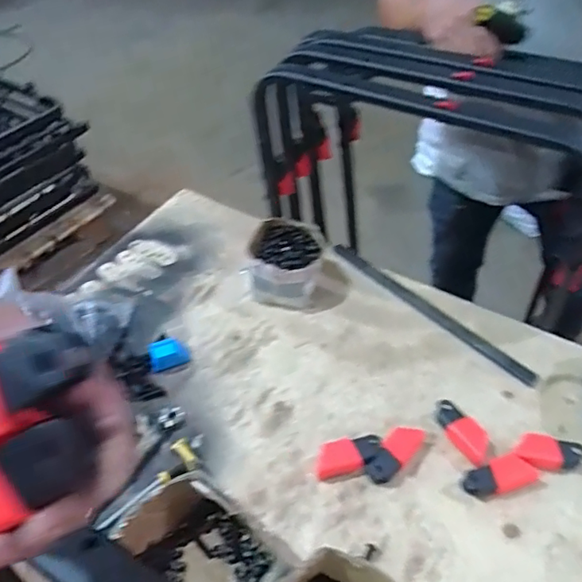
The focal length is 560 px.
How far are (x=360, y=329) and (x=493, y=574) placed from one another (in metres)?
0.372

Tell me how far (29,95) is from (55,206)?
1.530 ft

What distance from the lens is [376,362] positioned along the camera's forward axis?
821 mm

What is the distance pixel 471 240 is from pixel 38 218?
5.378 feet

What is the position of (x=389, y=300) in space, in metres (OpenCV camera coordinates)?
(0.161, 0.015, 0.912)

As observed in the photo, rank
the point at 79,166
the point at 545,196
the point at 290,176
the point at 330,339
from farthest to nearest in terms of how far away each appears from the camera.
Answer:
the point at 79,166 → the point at 545,196 → the point at 290,176 → the point at 330,339

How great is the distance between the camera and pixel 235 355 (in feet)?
2.707

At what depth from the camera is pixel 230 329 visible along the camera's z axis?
2.818ft

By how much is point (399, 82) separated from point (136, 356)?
538 millimetres

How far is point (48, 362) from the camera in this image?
218 millimetres

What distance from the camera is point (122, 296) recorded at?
92.3 centimetres

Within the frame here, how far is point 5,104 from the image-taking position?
2282mm

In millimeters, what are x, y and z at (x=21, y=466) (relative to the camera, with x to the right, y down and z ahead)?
(-104, 68, 217)

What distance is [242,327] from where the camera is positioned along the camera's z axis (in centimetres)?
86.0

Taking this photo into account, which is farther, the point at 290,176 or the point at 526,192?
the point at 526,192

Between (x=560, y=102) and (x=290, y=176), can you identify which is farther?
(x=290, y=176)

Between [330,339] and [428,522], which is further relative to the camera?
[330,339]

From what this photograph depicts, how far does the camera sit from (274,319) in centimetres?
87.0

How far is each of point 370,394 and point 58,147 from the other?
1747 millimetres

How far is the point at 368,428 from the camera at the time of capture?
0.741 m

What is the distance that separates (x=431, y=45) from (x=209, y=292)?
0.514 m

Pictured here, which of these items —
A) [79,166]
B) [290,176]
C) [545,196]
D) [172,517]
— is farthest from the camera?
[79,166]

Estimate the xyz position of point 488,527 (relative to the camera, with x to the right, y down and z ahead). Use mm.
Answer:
(229, 275, 651)
